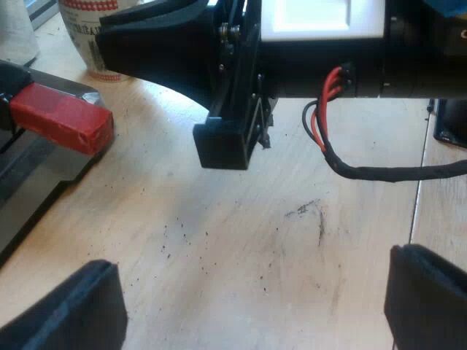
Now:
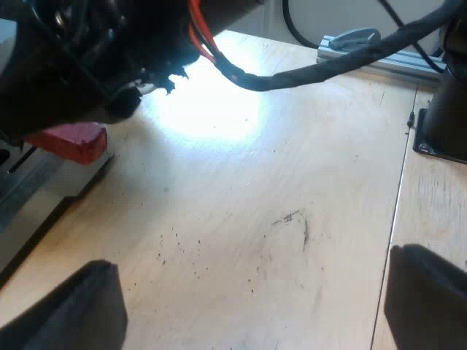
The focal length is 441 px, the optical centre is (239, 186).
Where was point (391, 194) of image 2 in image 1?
[411, 185]
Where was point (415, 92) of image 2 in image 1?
hidden
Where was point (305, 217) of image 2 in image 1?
[320, 209]
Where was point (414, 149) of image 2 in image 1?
[434, 136]
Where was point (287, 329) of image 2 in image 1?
[302, 333]
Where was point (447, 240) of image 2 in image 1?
out of view
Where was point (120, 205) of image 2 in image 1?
[121, 191]
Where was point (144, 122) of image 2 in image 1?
[144, 98]
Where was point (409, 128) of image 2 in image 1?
[429, 114]
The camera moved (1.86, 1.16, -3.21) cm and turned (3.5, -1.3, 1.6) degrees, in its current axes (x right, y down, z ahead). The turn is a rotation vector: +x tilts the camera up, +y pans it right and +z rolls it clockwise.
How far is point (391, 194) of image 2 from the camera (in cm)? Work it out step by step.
In image 1: (411, 185)
Lens distortion: small
Without the rotation = (411, 185) rotated by (-3.5, 1.3, -1.6) degrees = (423, 207)
Disparity in x = 423 - 391 = 32 px
Pixels from centre = 423 - 239 = 184 px
Depth = (focal length * move right - pixels from centre * move ahead) / disparity = (441 * 1.86 - 184 * (-3.21)) / 32 = (820.26 - (-590.64)) / 32 = 1410.9 / 32 = 44.1 cm
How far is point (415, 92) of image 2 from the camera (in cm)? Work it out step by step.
In image 1: hidden, so can't triangulate
Depth ~ 55.8 cm
